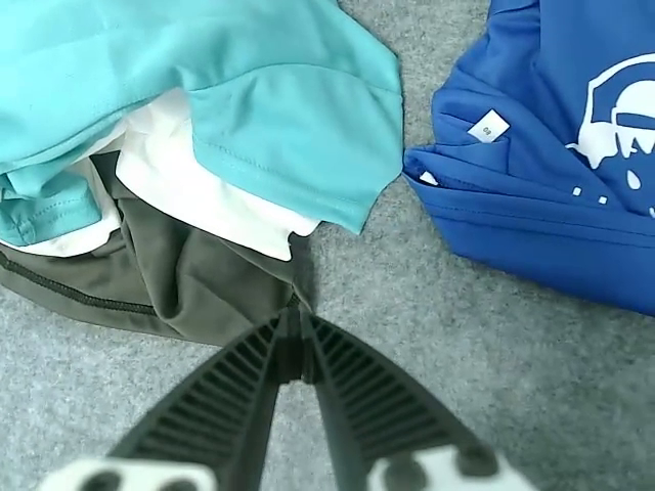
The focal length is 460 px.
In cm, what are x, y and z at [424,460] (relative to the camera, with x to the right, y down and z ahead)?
(1.6, 3.5, 7.6)

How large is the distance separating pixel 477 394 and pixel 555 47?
0.20 metres

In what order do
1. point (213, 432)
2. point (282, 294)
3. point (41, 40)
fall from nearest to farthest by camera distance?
point (213, 432) → point (41, 40) → point (282, 294)

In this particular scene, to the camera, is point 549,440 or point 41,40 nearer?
point 41,40

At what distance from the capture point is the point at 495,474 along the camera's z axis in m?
0.07

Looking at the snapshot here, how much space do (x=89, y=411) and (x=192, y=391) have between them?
9.65 inches

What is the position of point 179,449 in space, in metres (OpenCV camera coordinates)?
(-0.026, 0.036, 0.083)

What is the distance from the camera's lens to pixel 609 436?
0.24 meters

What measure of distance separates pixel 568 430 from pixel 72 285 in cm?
29.9

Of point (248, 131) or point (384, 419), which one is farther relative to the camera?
point (248, 131)

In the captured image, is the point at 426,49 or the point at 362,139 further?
the point at 426,49

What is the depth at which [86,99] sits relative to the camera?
19.1cm

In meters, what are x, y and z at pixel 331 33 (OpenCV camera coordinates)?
(0.003, -0.120, 0.262)

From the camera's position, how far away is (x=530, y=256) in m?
0.26

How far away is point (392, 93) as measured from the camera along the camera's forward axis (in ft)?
0.92

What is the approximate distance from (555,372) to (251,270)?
0.18m

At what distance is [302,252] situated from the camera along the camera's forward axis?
28.7 centimetres

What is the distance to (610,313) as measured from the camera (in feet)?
0.83

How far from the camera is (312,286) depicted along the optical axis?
11.13 inches

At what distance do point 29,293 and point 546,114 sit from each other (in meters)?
0.33

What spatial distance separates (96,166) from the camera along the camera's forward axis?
0.26 m

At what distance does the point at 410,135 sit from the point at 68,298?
234 mm

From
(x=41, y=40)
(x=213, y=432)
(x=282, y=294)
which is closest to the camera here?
(x=213, y=432)
